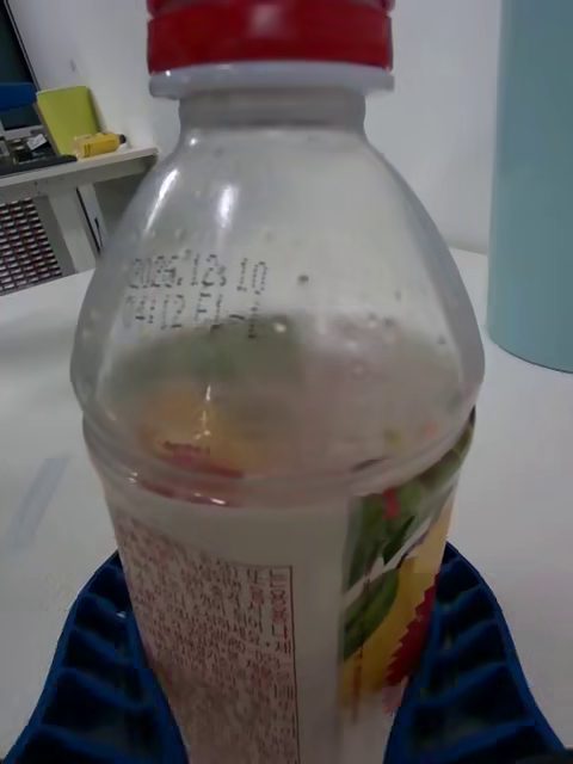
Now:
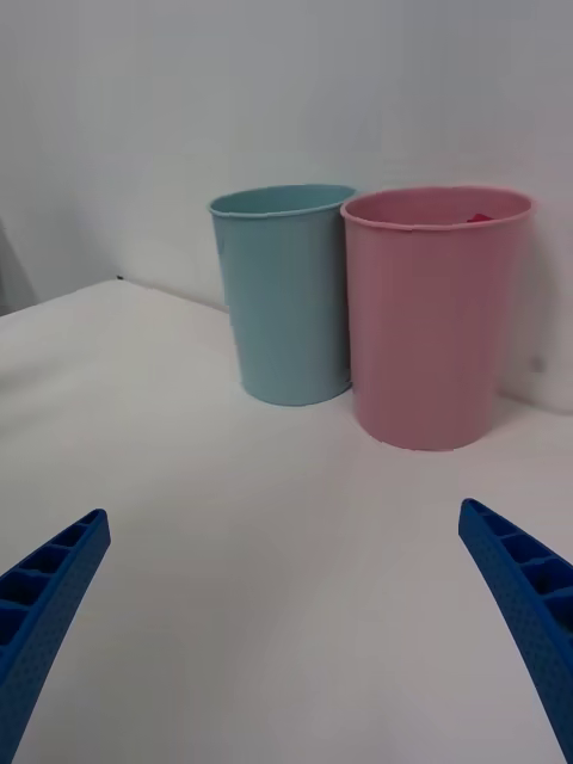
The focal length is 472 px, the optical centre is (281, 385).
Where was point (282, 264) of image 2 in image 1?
out of view
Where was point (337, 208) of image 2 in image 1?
out of view
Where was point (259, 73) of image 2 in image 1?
out of view
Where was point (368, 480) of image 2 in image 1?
out of view
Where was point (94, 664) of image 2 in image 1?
out of view
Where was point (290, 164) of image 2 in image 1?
out of view
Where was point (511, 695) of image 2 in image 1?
out of view
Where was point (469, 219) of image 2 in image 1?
out of view
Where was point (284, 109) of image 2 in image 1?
out of view
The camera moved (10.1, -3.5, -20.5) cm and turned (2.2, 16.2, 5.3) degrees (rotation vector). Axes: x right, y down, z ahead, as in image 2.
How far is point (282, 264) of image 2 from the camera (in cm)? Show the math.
In image 1: out of view, so can't triangulate
Depth by eye ≈ 45.7 cm
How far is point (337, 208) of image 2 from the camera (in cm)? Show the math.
In image 1: out of view, so can't triangulate
Depth by eye ≈ 44.1 cm
